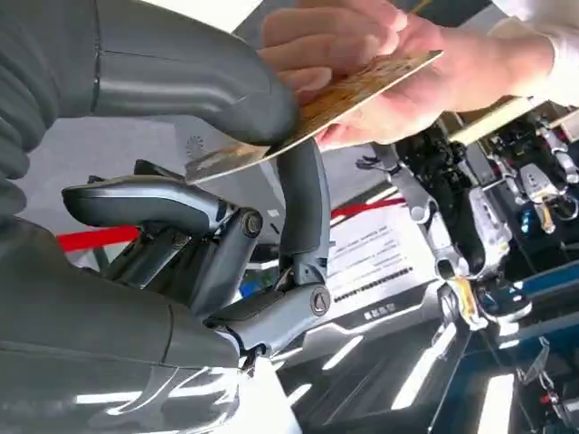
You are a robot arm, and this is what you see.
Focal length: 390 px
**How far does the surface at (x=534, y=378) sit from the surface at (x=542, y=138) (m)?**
2.60

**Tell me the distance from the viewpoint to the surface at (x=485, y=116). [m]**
2.21

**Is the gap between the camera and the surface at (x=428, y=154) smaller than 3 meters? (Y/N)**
Y

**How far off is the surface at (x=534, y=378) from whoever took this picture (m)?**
1.78

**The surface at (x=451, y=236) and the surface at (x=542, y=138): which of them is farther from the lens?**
surface at (x=542, y=138)

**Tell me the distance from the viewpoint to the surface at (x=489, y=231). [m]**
1.80

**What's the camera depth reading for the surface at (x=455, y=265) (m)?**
1.74

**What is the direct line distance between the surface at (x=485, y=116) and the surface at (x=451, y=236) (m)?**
0.88

